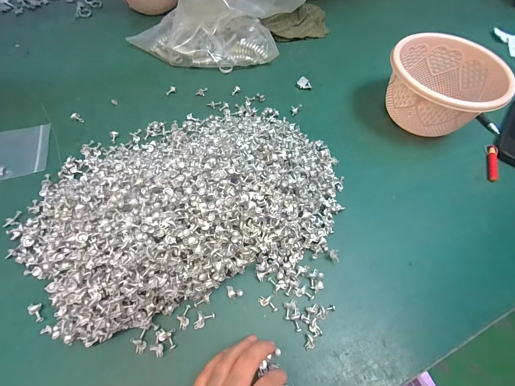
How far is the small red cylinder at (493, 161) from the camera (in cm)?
37.1
